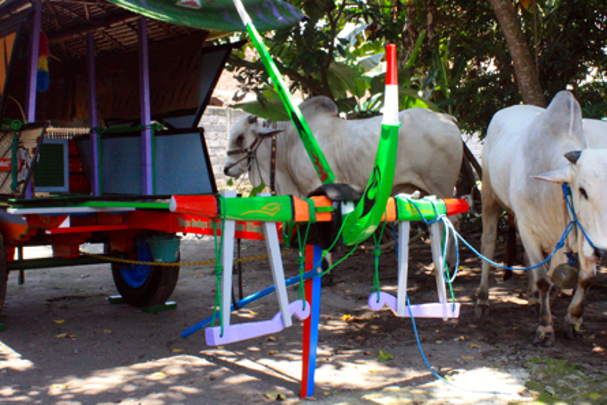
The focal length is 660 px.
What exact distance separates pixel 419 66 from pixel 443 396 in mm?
6859

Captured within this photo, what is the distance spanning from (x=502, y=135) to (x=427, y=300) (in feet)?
5.12

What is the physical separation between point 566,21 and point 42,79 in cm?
653

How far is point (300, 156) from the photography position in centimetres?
721

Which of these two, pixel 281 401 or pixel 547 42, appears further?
pixel 547 42

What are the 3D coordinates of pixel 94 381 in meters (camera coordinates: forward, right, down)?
(3.86, -1.17, 1.00)

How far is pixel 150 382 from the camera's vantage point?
3814 mm

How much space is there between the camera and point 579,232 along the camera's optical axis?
3.99m

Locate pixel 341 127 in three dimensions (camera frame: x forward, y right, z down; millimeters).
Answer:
(7069, 411, -804)

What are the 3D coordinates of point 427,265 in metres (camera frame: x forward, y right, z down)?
(7.76, 1.46, 0.73)

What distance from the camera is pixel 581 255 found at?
4015mm

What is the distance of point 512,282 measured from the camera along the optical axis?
664 centimetres

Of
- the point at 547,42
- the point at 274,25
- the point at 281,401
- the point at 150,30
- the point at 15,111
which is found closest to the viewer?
the point at 281,401

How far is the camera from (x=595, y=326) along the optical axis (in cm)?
477

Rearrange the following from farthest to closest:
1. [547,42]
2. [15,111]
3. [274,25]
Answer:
[547,42] → [15,111] → [274,25]

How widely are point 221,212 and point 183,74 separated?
2826mm

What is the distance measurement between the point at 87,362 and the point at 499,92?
248 inches

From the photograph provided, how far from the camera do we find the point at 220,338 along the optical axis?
304 centimetres

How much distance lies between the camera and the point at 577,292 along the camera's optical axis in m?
4.37

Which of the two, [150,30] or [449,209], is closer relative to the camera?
[449,209]

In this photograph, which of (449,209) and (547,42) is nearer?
(449,209)

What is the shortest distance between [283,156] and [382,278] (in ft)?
5.83

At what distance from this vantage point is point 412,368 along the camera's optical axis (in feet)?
13.0
